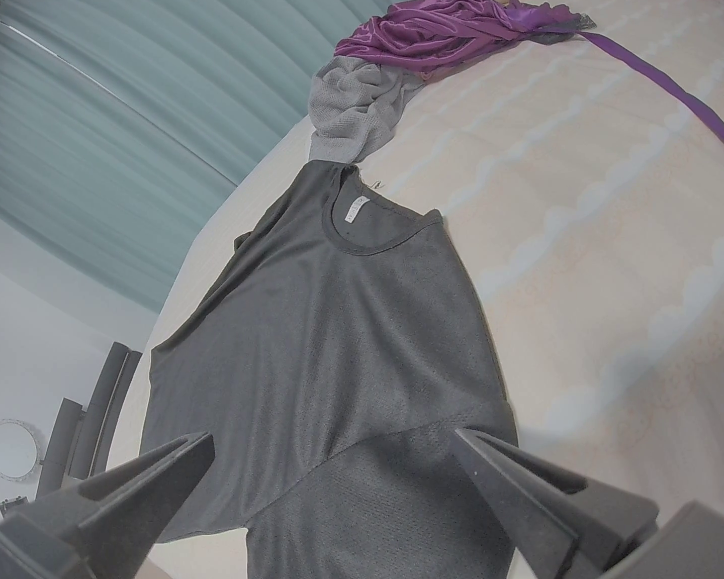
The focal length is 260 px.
Say how far the surface at (319,123) is from the surface at (230,92). [centimeters] Roughly is fine. 132
Say how far the surface at (434,293) is from the surface at (136,352). [centimeters] Roughly is fine. 259
Say how far the surface at (237,171) is from the surface at (494,296). [centimeters] Roughly is fine. 173
Please report the distance between the lens and the surface at (237,171). [centimeters] Roughly is fine. 145
In this picture, how far from the camera is the surface at (494,296)? [centimeters] Roughly is fine. 14
For this image, determine the depth of the surface at (355,279). [centimeters] Roughly is fine. 21
